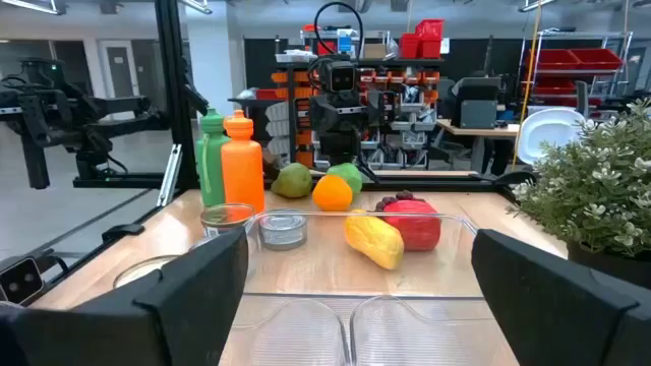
Input: If the gripper were lined up over the bottle at (240, 150) but meant to reach the red pepper at (419, 229), which way should it shift in the image, right or left? Format: JSON
Output: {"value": "right"}
Input: If you pan a magnifier downward starting at the photo's top edge, which of the bottle at (240, 150) or the can at (283, 228) does it pass over first? Format: JSON
Output: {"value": "the bottle"}
Input: Swiping on a touchscreen showing this image from the red pepper at (419, 229) straight over to the bottle at (240, 150), would the swipe go left or right? Format: JSON
Output: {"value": "left"}
